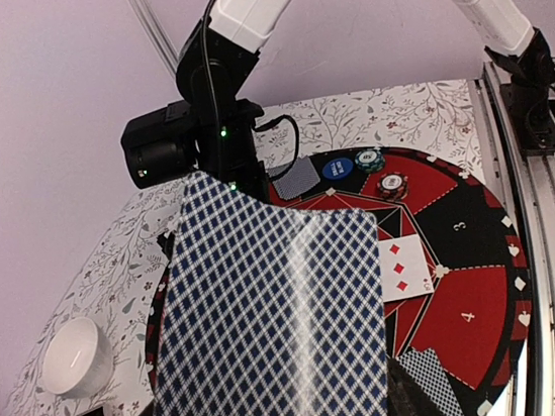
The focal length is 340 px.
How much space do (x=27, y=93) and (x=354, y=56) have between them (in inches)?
26.55

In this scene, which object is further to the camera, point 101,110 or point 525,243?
point 101,110

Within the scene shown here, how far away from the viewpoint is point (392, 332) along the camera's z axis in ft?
1.01

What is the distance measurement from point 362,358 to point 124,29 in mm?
877

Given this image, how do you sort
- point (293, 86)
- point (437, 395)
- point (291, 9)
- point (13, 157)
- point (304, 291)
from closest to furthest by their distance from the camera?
point (304, 291), point (437, 395), point (13, 157), point (291, 9), point (293, 86)

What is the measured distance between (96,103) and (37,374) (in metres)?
0.55

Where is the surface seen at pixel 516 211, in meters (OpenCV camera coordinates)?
(0.295, 0.006, 0.357)

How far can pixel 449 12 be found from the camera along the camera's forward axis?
1.776ft

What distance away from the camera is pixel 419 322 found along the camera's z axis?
30.3 cm

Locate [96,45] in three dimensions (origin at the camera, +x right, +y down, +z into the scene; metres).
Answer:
(-0.409, -0.360, 0.642)

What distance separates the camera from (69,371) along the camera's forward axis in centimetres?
38.9

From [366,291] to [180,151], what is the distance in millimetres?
258

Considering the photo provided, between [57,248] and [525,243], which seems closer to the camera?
[525,243]

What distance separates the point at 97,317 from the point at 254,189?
372mm

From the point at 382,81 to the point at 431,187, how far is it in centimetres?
38.4

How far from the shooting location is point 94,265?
612 millimetres

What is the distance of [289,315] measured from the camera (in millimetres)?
83

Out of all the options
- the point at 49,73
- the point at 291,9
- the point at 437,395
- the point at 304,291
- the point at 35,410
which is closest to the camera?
the point at 304,291

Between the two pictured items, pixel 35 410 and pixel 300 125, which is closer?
pixel 35 410

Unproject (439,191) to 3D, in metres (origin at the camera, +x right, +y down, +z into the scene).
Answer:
(0.206, -0.021, 0.406)

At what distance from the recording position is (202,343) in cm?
7.3

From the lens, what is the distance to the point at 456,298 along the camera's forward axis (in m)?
0.30

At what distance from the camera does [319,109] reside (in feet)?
2.24
